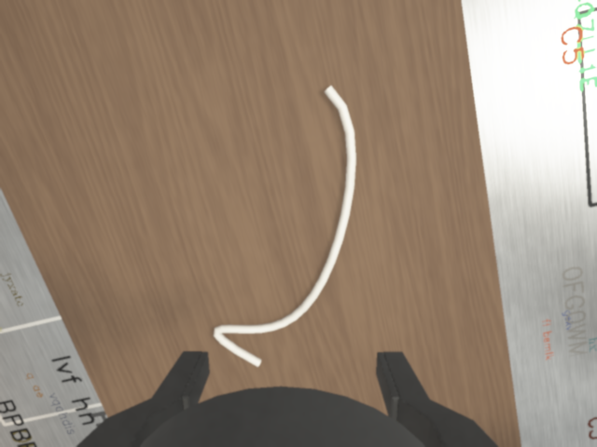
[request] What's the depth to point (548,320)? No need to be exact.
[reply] 0.27 m.
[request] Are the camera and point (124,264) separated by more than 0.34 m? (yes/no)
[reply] No.
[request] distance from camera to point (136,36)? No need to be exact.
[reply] 0.23 m.
